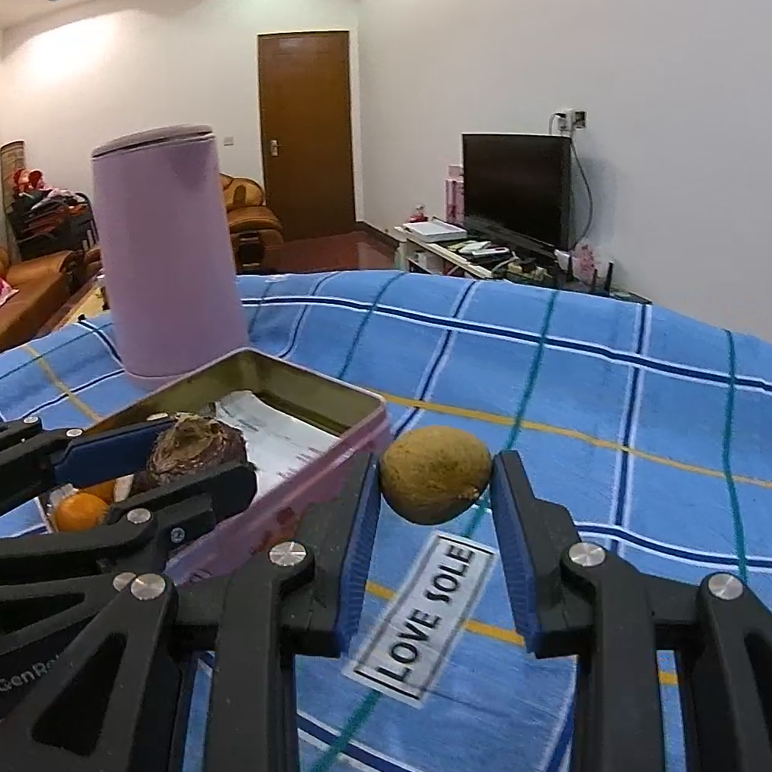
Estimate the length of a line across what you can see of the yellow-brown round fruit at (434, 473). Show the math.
Actual span ≈ 2.6 cm
Edge pixels: (432, 526), (437, 426)
Span in pixels = √((437 − 432)² + (526 − 426)²) = 100 px
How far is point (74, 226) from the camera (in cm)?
288.9
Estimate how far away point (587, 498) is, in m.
0.25
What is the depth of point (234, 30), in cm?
326.7
